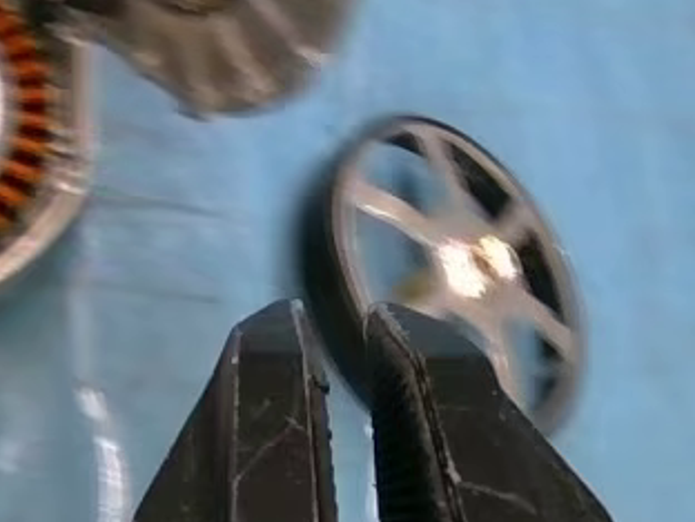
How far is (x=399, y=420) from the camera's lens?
8.1 centimetres

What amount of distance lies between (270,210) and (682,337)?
133 millimetres

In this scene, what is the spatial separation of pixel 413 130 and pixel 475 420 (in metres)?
0.17

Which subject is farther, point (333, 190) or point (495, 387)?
point (333, 190)

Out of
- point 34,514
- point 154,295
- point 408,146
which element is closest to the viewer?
point 34,514

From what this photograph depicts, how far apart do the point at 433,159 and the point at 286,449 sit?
173 mm

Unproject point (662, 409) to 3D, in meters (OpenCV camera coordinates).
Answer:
(0.088, 0.042, 0.260)

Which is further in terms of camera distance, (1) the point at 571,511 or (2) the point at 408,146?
(2) the point at 408,146

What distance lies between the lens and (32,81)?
171mm

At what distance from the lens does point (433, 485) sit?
7.0 centimetres

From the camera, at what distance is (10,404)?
177mm

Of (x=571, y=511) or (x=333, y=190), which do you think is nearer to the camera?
(x=571, y=511)

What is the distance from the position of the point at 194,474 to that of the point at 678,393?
0.727 ft

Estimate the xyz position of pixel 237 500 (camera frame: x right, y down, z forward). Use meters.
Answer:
(-0.008, 0.018, 0.066)

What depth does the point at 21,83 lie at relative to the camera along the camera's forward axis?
17.1cm

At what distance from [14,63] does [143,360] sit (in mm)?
70

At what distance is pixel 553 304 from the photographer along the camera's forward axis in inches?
9.23

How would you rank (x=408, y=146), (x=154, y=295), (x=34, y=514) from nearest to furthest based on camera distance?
1. (x=34, y=514)
2. (x=154, y=295)
3. (x=408, y=146)

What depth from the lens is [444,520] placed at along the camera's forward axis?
68 millimetres

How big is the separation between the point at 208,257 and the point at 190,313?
0.01 m

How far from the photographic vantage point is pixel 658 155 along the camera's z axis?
0.30m

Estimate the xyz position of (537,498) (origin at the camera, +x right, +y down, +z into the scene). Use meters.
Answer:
(0.014, 0.018, 0.070)

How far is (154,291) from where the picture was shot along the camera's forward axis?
0.660 ft
